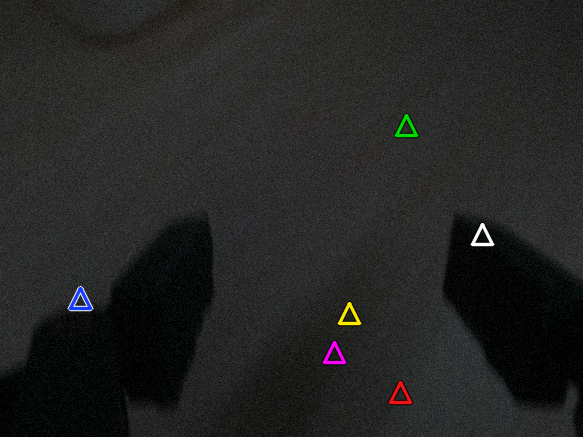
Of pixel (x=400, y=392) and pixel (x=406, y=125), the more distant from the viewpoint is pixel (x=406, y=125).
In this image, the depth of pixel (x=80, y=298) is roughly 145 millimeters.
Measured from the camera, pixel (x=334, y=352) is 143 millimeters away.
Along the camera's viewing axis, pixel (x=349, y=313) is 150 millimeters out.
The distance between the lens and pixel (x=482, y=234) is 88 millimeters.
